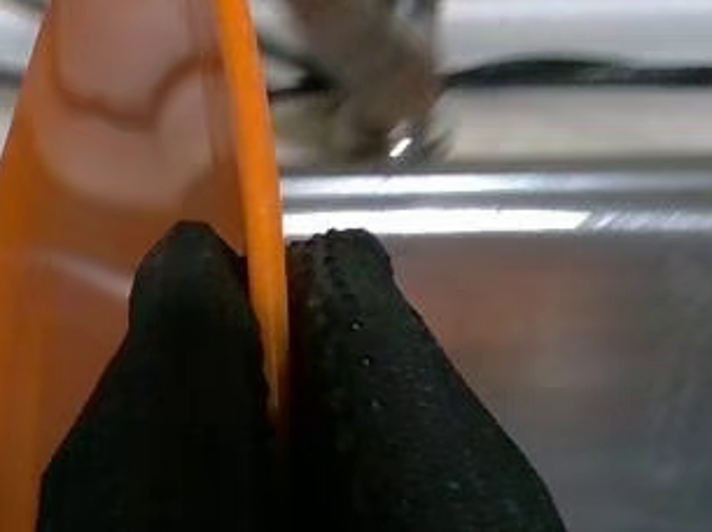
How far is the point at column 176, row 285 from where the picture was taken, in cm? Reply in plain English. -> In this image, the depth of the point at column 176, row 285 is roughly 7.9cm.
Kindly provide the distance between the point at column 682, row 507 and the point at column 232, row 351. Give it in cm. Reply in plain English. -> The direct distance between the point at column 682, row 507 and the point at column 232, row 351 works out to 32.7cm.
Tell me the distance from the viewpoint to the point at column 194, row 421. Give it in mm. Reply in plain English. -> The point at column 194, row 421 has a depth from the camera of 67mm.
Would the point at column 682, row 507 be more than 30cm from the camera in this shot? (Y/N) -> Y
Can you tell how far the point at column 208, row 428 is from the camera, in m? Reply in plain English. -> Along the camera's viewing axis, the point at column 208, row 428 is 0.066m out.
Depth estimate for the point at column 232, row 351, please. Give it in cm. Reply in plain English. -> The z-distance from the camera to the point at column 232, row 351 is 7.3cm.
